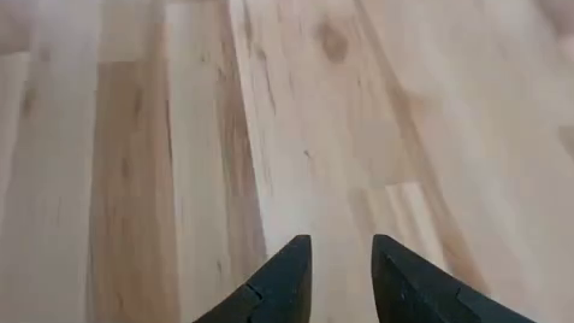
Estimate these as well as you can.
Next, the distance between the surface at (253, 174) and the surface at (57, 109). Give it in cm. 12.7
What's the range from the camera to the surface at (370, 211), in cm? 20.3
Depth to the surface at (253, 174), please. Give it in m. 0.216
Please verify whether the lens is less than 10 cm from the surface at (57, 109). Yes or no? No
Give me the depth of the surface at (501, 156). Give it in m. 0.218
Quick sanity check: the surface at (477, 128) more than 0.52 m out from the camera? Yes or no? No
